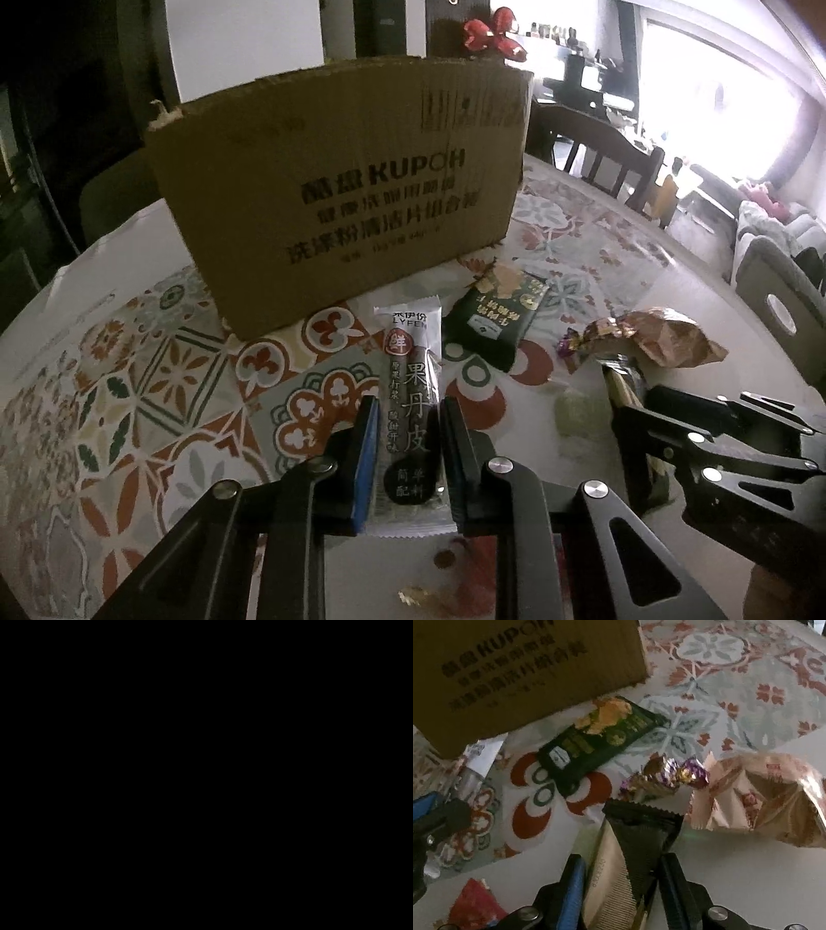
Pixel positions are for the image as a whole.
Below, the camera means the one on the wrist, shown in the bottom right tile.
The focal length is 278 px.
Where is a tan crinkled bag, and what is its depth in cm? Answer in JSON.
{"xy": [770, 805], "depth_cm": 10.9}
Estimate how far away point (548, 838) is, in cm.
16.8
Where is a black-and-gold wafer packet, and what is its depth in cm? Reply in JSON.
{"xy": [624, 882], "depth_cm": 11.2}
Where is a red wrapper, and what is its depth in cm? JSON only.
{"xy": [477, 902], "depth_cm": 13.1}
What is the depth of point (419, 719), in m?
0.206
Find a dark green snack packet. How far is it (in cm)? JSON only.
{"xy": [600, 747], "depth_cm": 18.8}
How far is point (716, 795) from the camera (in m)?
0.122
